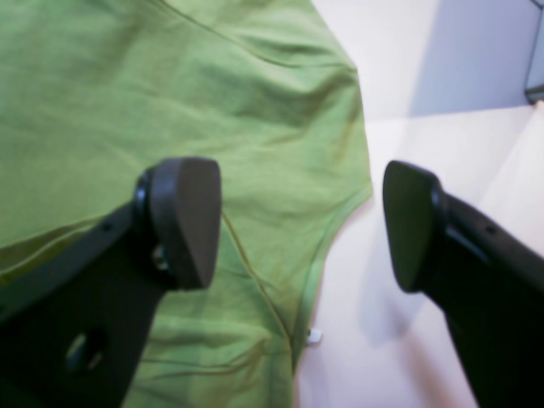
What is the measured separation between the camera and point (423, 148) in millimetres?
259

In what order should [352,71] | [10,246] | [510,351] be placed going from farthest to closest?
1. [352,71]
2. [10,246]
3. [510,351]

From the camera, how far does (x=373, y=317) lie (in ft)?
0.799

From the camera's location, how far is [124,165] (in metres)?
0.192

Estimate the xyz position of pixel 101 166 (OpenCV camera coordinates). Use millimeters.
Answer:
(-97, -22, 189)

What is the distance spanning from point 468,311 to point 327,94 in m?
0.196

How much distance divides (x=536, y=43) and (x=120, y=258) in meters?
0.429

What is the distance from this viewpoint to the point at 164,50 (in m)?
0.198

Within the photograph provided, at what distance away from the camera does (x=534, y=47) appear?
12.02 inches

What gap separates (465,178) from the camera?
0.900ft

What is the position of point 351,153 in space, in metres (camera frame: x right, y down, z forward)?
(0.062, -0.039, 0.237)

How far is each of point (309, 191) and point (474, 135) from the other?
182mm

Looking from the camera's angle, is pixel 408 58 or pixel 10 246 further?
pixel 408 58

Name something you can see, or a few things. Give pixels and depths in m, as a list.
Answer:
- T-shirt (108,114): 0.189 m

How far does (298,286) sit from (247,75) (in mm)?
152

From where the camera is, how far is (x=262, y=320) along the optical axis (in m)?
0.214

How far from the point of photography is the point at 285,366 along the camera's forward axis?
218mm

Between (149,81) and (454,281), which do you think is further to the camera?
(149,81)
